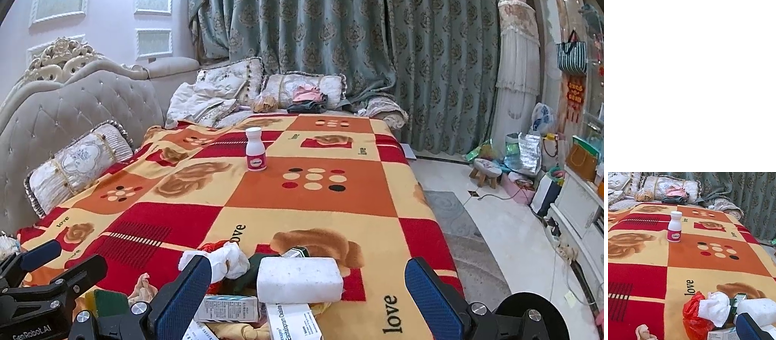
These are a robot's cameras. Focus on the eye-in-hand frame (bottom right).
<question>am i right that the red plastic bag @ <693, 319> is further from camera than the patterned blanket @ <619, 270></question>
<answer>No</answer>
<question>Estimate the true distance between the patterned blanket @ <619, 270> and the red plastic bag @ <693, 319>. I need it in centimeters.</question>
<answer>24.9 cm</answer>
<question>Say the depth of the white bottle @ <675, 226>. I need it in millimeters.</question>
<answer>558 mm</answer>
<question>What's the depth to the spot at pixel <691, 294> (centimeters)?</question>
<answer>35.5 cm</answer>
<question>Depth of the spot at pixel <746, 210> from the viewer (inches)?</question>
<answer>86.0 in</answer>
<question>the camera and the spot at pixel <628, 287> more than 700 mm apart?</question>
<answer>No</answer>
